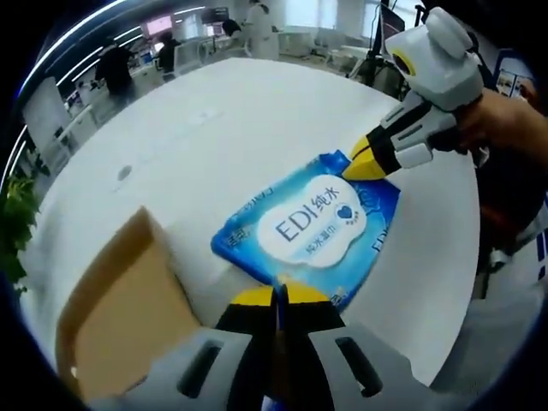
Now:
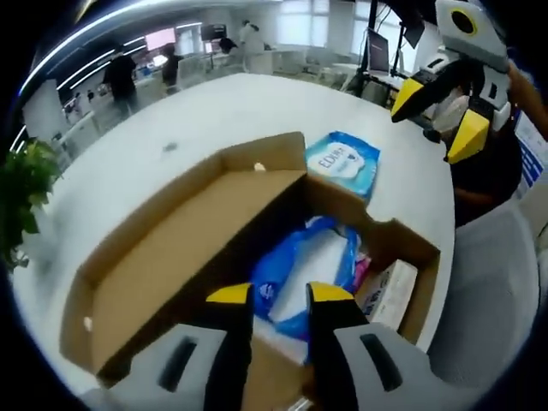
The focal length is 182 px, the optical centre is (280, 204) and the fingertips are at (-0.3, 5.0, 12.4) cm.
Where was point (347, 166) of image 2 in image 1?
[330, 238]
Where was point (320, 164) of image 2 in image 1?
[279, 233]
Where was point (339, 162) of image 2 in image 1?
[318, 226]
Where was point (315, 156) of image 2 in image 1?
[277, 209]
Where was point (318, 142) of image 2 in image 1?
[295, 175]
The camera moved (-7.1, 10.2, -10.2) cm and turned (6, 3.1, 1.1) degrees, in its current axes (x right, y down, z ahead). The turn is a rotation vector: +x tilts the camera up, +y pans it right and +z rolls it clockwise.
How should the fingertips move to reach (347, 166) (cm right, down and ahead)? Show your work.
Match in image 1: (330, 238)
Lens distortion: small
Corrected for the turn = (330, 238) rotated by (-6, -3.1, -1.1) degrees = (321, 257)
Parallax in y = 257 - 166 = 91 px
Pixels from centre = 257 - 204 = 53 px
Depth = (focal length * move down - pixels from centre * move ahead) / parallax = (182 * 10.2 - 53 * (-10.2)) / 91 = (1856.4 - (-540.6)) / 91 = 2397 / 91 = 26.3 cm
Right of the camera ~ 10.3 cm
Down from the camera ~ -5.8 cm
From the fingertips = (right, down, depth) - fingertips = (10.3, -5.8, 26.3) - (-0.3, 5.0, 12.4) = (10.6, -10.8, 13.9) cm
Would the fingertips close on that exact spot? no
